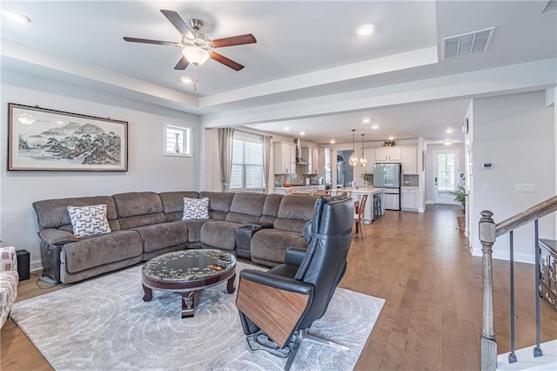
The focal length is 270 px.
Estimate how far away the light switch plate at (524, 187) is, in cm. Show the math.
Endpoints: (514, 187), (534, 188)
Actual size: about 29.3 cm
Apparent size = sqrt((534 - 514)^2 + (188 - 187)^2) = 20 px
Depth = focal length * actual size / apparent size = 270 * 29.3 / 20 = 395.6 cm
